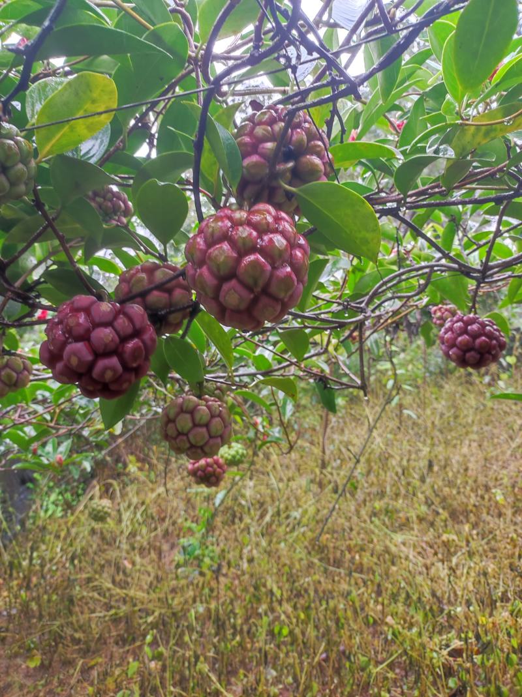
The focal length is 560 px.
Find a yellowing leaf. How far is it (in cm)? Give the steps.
Pixel: (72, 107)
Edges: (38, 151), (109, 77)
Size in the image = sqrt((109 - 38)**2 + (151 - 77)**2) = 103 px
Physical size ~ 7.2 cm
Depth = focal length * physical size / size in the image = 560 * 7.2 / 103 = 39.1 cm
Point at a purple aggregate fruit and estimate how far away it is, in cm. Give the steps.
Pixel: (248, 266)
Edges: (203, 305), (292, 224)
Size in the image = sqrt((292 - 203)**2 + (305 - 224)**2) = 120 px
Physical size ~ 8.0 cm
Depth = focal length * physical size / size in the image = 560 * 8.0 / 120 = 37.3 cm
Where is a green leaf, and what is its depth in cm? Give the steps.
Pixel: (93, 42)
Edges: (44, 42), (162, 49)
Size in the image = sqrt((162 - 44)**2 + (49 - 42)**2) = 118 px
Physical size ~ 8.5 cm
Depth = focal length * physical size / size in the image = 560 * 8.5 / 118 = 40.3 cm
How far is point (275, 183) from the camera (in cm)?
41.5
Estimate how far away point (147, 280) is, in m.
0.47
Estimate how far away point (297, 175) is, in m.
0.42
